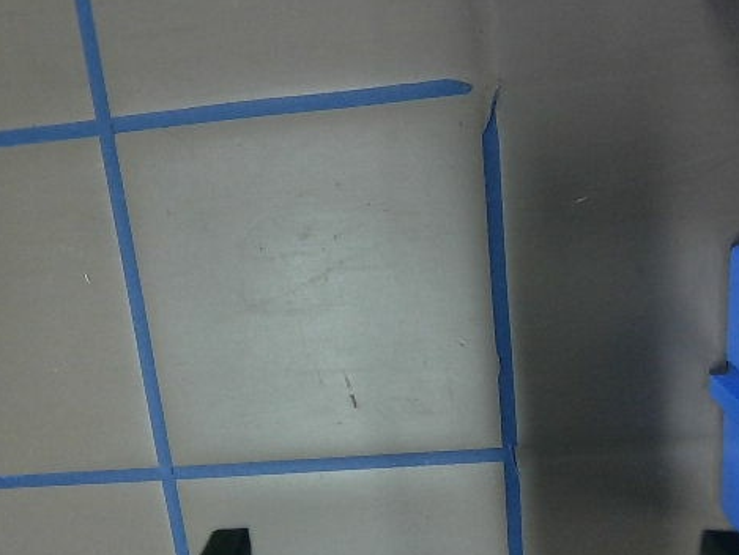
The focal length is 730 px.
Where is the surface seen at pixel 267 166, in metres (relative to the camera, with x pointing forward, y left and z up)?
(0.458, 0.063, 0.068)

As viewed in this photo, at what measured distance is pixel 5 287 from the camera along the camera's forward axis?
497 mm

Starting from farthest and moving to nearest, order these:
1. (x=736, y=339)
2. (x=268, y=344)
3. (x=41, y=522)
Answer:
(x=41, y=522)
(x=268, y=344)
(x=736, y=339)

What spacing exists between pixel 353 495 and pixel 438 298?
150mm

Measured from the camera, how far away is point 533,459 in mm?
471

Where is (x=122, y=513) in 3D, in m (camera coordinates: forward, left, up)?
(0.520, 0.176, -0.168)

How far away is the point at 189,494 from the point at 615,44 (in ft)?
1.31

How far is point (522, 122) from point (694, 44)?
10.4cm

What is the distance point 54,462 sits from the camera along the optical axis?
518mm

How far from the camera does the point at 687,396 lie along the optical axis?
449 mm

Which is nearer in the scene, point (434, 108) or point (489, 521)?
point (434, 108)

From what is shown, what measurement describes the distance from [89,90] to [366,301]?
0.21 meters

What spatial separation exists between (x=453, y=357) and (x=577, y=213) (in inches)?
4.66

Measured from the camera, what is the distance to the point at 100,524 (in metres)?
0.52

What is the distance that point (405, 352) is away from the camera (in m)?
0.47

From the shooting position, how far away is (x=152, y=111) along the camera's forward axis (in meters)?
0.46

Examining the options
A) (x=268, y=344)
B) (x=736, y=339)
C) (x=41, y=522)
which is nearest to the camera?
(x=736, y=339)

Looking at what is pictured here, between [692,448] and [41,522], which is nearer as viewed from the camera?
[692,448]

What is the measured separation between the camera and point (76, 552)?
0.53 meters

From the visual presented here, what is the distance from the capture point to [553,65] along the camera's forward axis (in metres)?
0.42

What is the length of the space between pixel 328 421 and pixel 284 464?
4.5cm

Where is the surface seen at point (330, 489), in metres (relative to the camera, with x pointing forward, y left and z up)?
(0.494, 0.027, -0.145)

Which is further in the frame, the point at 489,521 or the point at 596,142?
the point at 489,521
